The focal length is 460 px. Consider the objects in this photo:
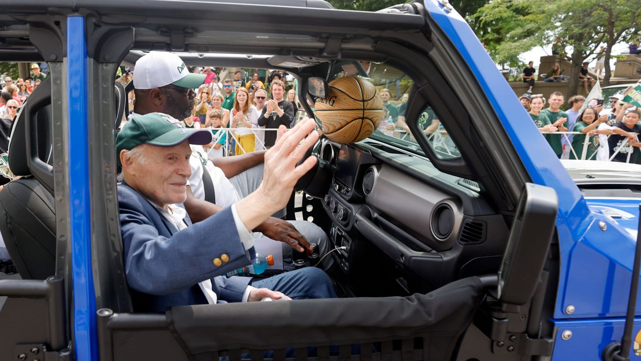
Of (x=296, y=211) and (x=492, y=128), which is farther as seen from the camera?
(x=296, y=211)

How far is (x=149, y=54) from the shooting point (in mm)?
2512

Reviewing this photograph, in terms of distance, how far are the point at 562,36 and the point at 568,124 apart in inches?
316

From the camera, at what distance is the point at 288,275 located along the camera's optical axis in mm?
2293

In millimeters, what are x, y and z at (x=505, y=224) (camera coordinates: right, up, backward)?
(625, -150, -1558)

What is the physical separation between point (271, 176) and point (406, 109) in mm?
732

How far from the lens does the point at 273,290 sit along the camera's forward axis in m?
2.26

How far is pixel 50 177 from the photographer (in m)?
1.32

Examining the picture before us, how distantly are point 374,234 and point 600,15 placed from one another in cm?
1519

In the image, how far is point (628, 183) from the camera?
6.28ft

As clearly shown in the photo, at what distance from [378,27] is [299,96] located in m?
1.55

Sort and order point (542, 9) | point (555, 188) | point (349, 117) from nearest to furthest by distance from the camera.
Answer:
point (555, 188) → point (349, 117) → point (542, 9)

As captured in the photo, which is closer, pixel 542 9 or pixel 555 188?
pixel 555 188

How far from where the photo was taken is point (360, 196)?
2.45 meters

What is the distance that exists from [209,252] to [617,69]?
953 inches

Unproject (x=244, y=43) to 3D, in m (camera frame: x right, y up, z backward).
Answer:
(-0.23, 0.42, -1.41)

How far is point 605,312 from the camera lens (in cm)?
143

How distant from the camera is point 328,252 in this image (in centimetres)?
281

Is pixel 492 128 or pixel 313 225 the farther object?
pixel 313 225

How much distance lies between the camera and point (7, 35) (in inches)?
51.4

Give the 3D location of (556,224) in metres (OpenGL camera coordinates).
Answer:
(0.69, -0.13, -1.34)

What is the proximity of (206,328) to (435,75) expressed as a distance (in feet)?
3.36

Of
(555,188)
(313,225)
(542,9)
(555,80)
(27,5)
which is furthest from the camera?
(555,80)
